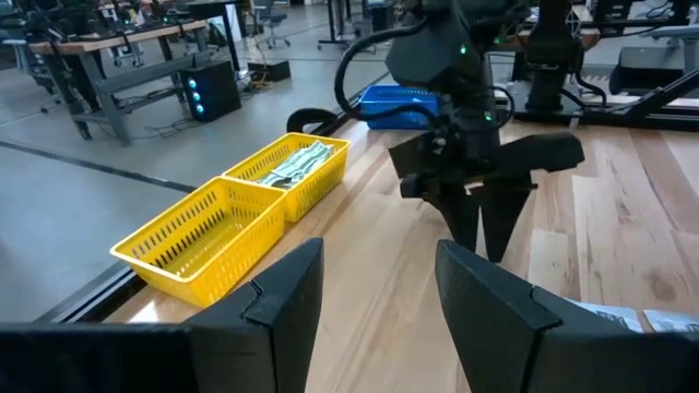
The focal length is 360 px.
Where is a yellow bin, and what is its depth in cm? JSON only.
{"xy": [192, 251], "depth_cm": 41.5}
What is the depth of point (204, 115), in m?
3.463
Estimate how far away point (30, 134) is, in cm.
354.8
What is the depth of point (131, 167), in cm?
268.9
